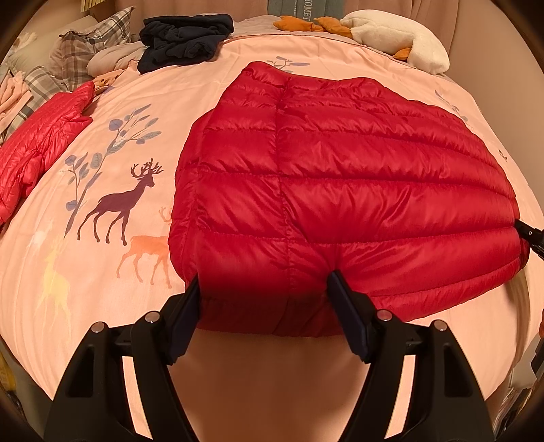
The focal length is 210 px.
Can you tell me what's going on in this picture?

A black two-jawed gripper is at a bed with a pale pink deer-print cover, where a red quilted, puffy item is spread out and other soft items lie around the edges.

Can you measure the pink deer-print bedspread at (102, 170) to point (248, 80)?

223 mm

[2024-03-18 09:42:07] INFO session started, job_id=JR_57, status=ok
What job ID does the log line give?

JR_57

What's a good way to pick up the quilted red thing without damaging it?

Pinch a fold gently and lift slowly.

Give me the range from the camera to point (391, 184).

106 mm

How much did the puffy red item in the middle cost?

I can't tell its price from the photo.

